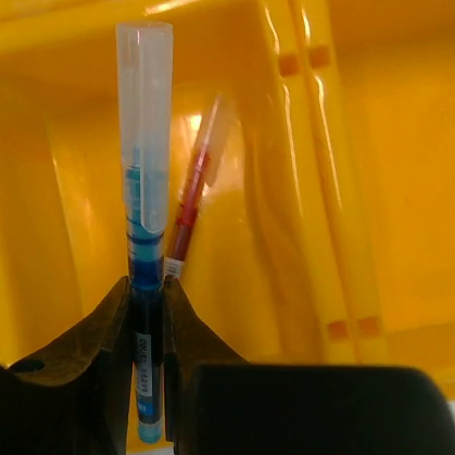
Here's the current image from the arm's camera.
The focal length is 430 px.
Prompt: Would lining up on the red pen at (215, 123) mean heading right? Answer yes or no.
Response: yes

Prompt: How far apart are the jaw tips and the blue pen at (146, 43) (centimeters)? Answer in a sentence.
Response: The separation between the fingertips and the blue pen at (146, 43) measures 8.8 cm.

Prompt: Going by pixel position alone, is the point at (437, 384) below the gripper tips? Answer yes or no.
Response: Yes.

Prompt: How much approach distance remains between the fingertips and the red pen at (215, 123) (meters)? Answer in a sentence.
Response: The approach depth from the fingertips to the red pen at (215, 123) is about 0.092 m.

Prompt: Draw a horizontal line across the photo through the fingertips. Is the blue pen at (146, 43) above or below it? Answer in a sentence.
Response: In the photo, the blue pen at (146, 43) is above the fingertips.

